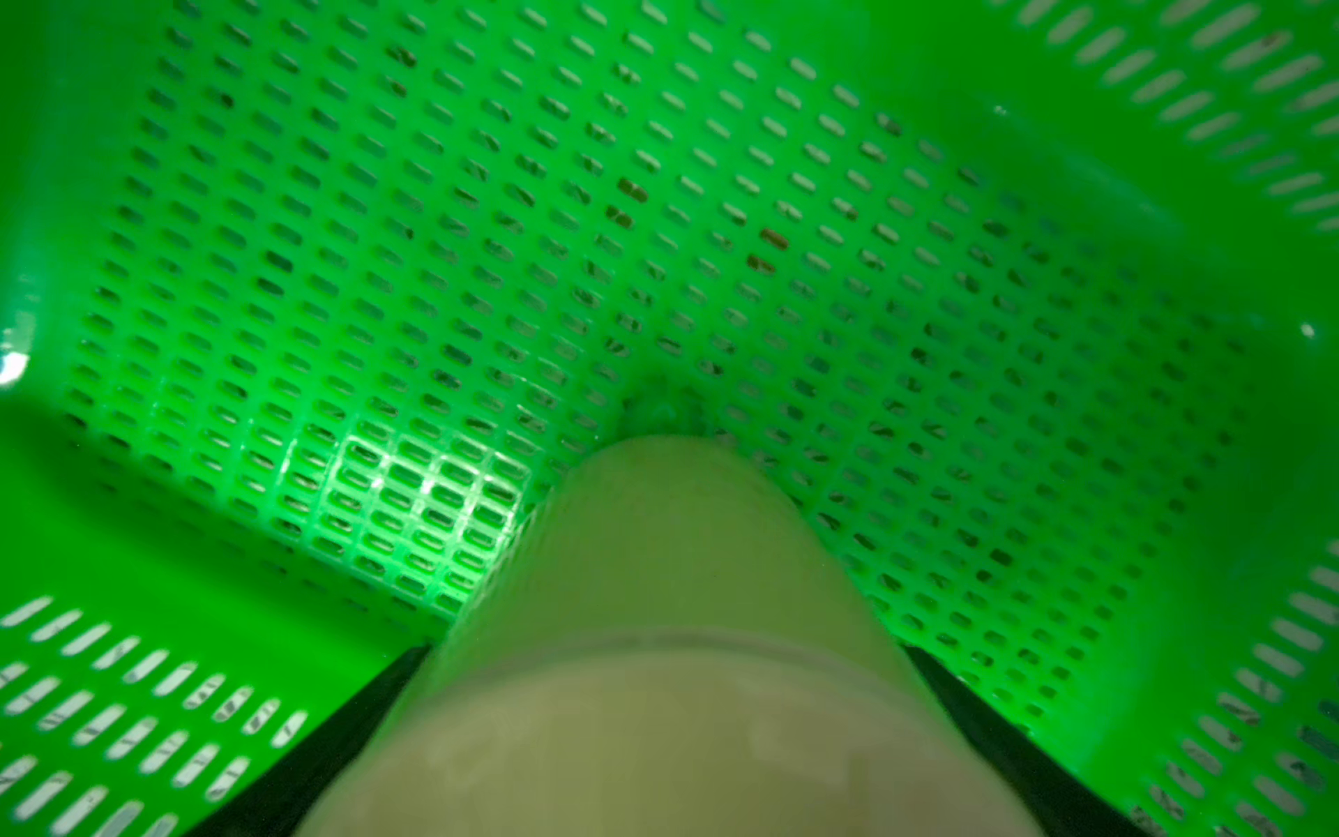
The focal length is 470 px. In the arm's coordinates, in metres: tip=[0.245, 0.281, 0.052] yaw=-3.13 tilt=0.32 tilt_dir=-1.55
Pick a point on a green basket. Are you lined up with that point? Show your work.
Green basket: at (959, 236)
Going straight down, the gripper lands at: (667, 583)
Offset right in the picture ≈ 0.072 m
Offset up in the picture ≈ 0.087 m
Picture right, in the arm's axes = (cos(yaw), sin(yaw)) = (cos(-3.13), sin(-3.13)) = (-1.000, -0.012)
Picture up, in the arm's axes = (-sin(yaw), cos(yaw)) = (0.012, -1.000)
Move = offset right × picture right + offset up × picture up = 0.072 × (-1.000, -0.012) + 0.087 × (0.012, -1.000) = (-0.071, -0.088) m
New position = tip + move = (0.245, 0.281) + (-0.071, -0.088) = (0.174, 0.193) m
Distance to move = √((-0.071)² + (-0.088)²) = 0.113 m
Lined up (within 0.02 m)? 0.113 ≥ 0.02, so no
